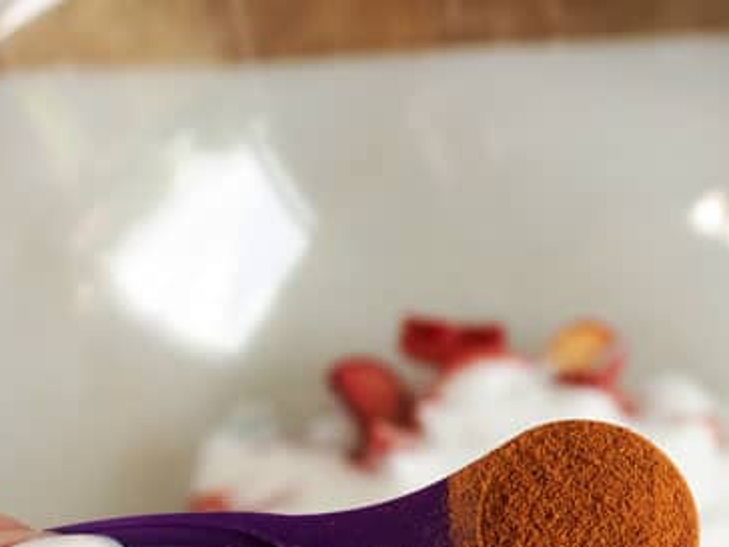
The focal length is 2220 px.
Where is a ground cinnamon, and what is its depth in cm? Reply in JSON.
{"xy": [573, 531], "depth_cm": 21.2}
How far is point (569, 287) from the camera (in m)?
0.32
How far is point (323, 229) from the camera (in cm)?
32.0
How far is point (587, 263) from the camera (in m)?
0.33
